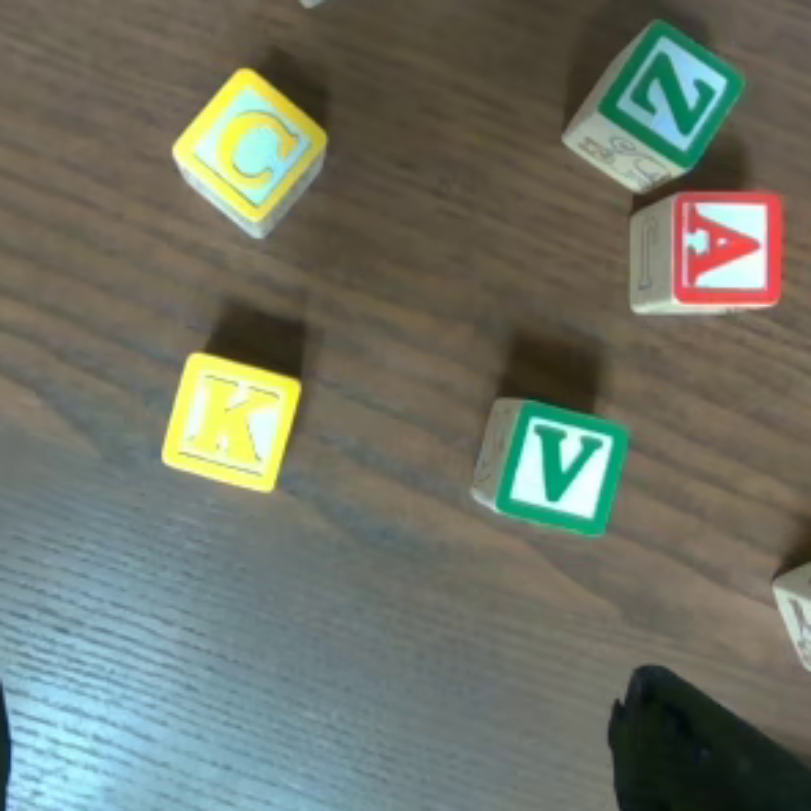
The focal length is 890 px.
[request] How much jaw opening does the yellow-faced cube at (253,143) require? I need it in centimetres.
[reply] 3.2 cm
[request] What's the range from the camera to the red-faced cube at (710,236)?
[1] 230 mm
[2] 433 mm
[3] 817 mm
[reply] 1
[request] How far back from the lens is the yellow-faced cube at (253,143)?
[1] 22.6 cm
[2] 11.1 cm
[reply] 1
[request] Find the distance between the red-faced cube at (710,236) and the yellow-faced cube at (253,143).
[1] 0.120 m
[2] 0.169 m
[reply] 1
